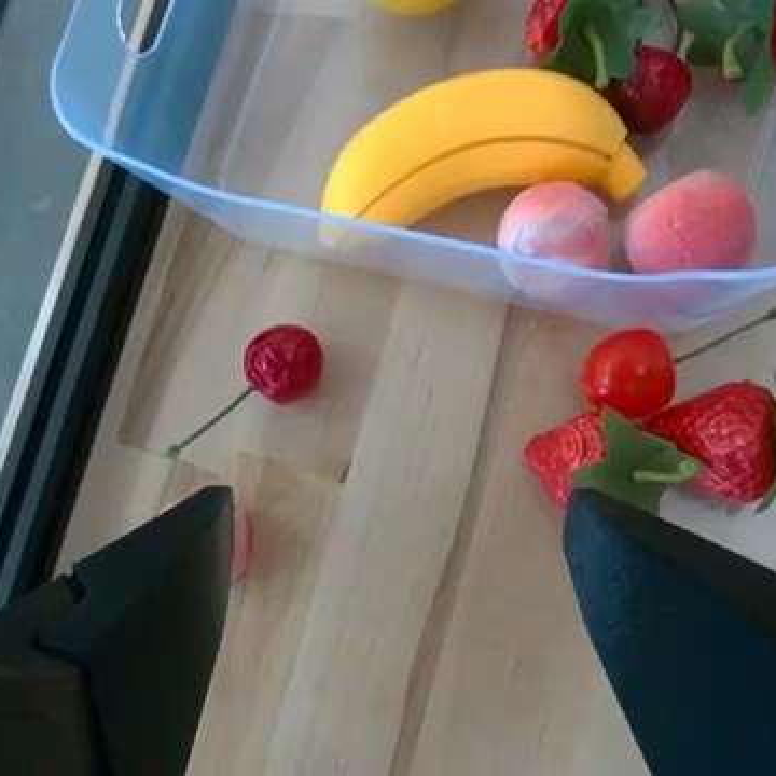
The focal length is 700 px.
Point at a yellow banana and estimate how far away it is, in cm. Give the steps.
Location: (483, 143)
Endpoints: (335, 162), (622, 123)
Span in pixels = √((622 − 335)² + (162 − 123)²) = 290 px
Actual span ≈ 8.3 cm
Distance from the camera = focal length × actual span ÷ span in pixels = 700 × 8.3 ÷ 290 = 20.0 cm
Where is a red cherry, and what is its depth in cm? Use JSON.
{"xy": [283, 365], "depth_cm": 21.8}
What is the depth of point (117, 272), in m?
0.24
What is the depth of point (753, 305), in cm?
20.3
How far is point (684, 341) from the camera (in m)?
0.20
